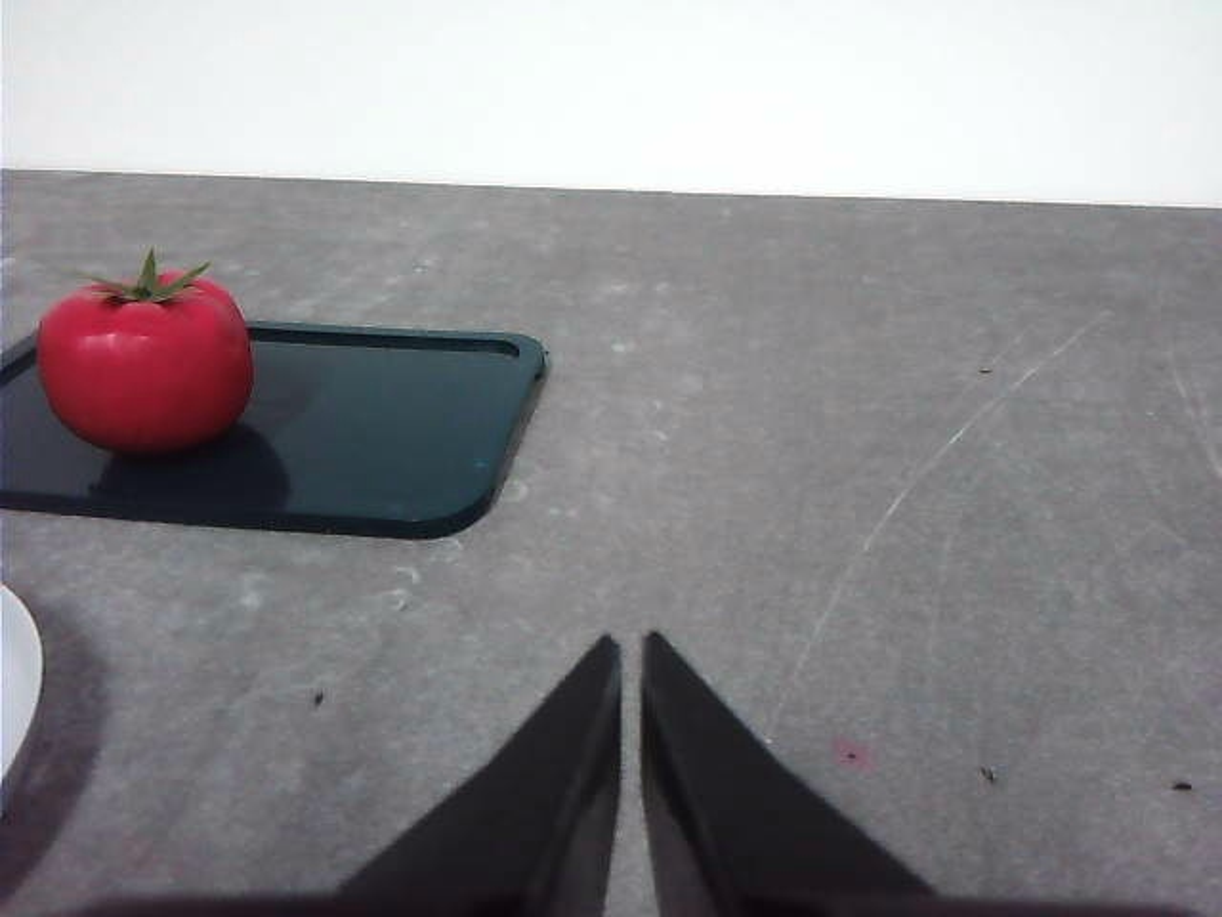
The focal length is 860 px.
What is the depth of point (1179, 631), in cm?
28.2
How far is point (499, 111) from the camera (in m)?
0.656
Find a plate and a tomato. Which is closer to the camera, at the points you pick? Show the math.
Plate: at (20, 631), depth ~ 26.5 cm
Tomato: at (146, 367), depth ~ 32.8 cm
Comparison: 26.5 < 32.8
Answer: plate
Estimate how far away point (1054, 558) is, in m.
0.312
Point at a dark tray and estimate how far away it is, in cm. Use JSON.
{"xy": [375, 430], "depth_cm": 38.2}
